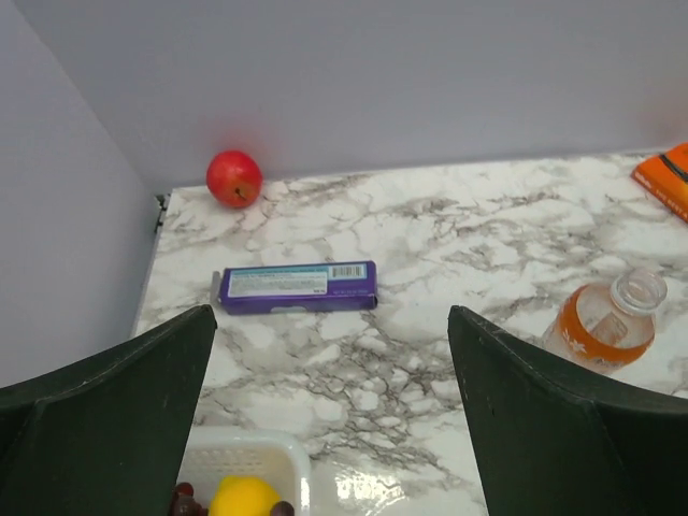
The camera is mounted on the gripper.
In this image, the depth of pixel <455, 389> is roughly 18.3 inches.
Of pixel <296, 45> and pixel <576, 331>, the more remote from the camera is pixel <296, 45>.
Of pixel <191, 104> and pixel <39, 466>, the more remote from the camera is pixel <191, 104>.
